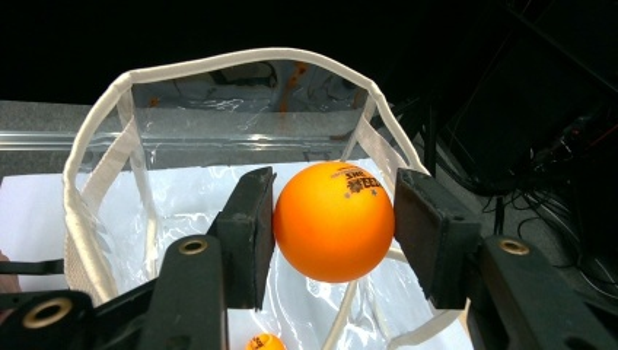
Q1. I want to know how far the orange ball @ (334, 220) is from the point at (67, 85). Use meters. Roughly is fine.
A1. 1.46 m

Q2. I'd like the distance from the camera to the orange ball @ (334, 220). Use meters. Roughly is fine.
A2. 0.08 m

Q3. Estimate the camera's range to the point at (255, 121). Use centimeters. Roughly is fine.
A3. 35 cm

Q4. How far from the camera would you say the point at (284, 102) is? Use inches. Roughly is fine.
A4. 13 in

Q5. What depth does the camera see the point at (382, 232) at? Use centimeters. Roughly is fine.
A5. 8 cm

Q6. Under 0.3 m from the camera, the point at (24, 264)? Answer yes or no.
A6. yes

